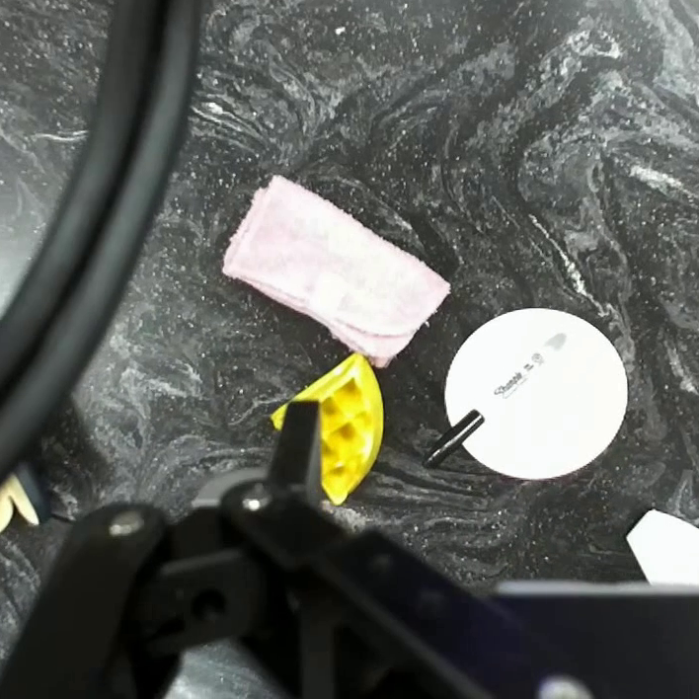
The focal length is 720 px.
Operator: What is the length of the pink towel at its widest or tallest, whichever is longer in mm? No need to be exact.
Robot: 141 mm
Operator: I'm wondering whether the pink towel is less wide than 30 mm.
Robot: no
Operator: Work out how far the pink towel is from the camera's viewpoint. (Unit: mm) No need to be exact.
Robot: 497 mm
